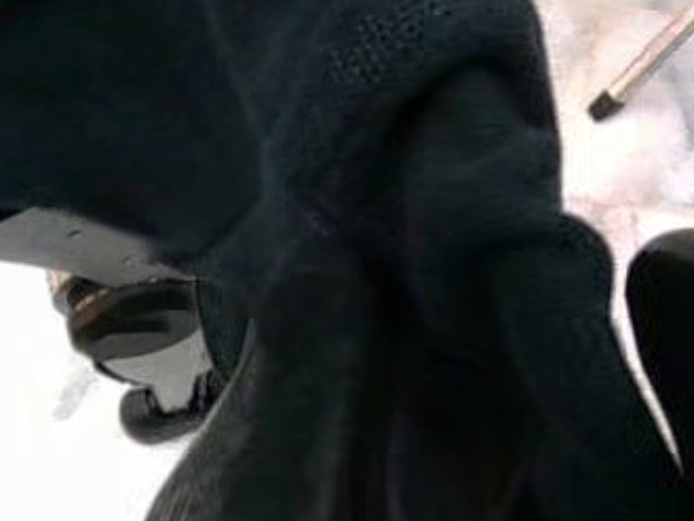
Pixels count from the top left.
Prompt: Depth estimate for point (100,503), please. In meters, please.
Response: 0.829 meters from the camera.

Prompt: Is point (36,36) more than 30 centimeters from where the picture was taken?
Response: No.

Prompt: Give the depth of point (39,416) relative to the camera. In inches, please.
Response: That's 34.3 inches.

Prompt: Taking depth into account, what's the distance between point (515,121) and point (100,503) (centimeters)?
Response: Roughly 82.7 centimeters in a straight line.

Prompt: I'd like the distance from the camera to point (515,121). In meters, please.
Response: Maybe 0.078 meters.

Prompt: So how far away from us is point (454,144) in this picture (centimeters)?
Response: I'd say 7.5 centimeters.

